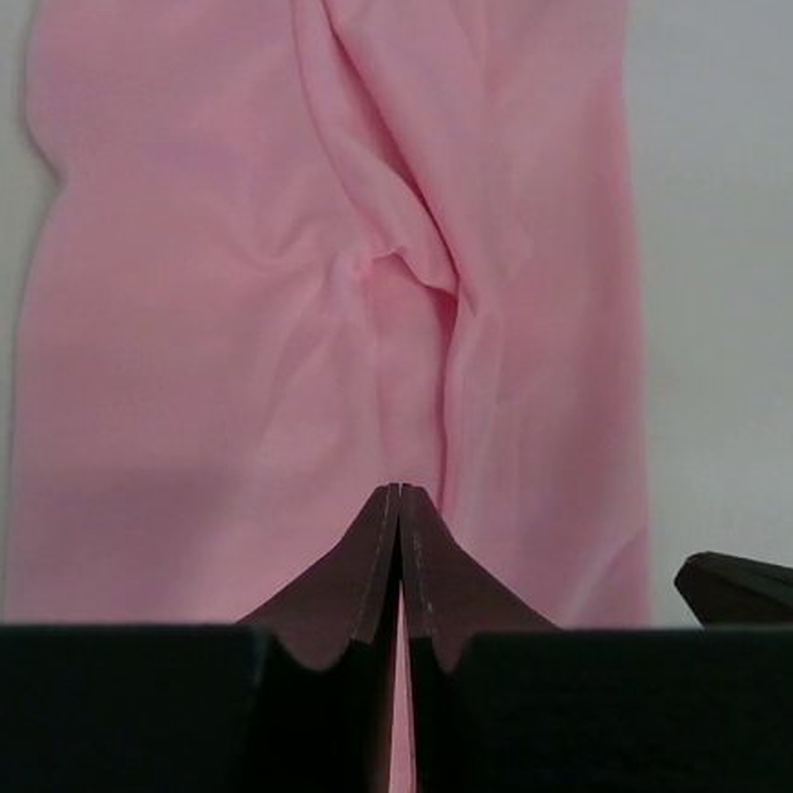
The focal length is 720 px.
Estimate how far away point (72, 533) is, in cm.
20.4
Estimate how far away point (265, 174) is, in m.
0.234
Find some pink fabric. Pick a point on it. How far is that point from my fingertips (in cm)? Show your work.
Where the fingertips would meet: pixel (399, 499), depth ≈ 14.9 cm
Pink fabric: pixel (332, 272), depth ≈ 23.7 cm
Forward = object depth − fingertip depth = 23.7 − 14.9 = 8.8 cm
Right of the fingertips ≈ -2.3 cm
Down from the fingertips ≈ -6.5 cm
Straight-line distance = √(forward² + right² + down²) = √(8.8² + (-2.3)² + (-6.5)²) = 11.2 cm
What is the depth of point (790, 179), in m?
0.331
